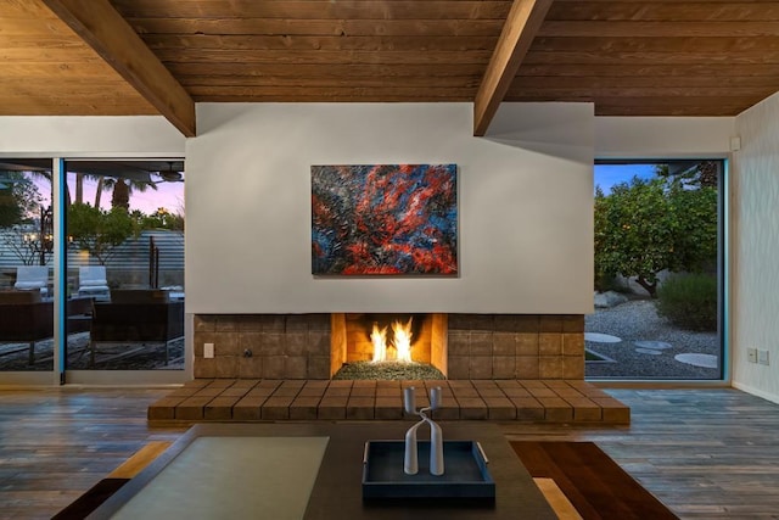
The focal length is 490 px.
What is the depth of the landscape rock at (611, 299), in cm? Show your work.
Edges: (593, 302), (627, 298)
True span ≈ 30.6 cm
Span in pixels = √((627 - 593)² + (302 - 298)²) = 34 px
Depth = focal length · true span / span in pixels = 490 · 30.6 / 34 = 441.0 cm
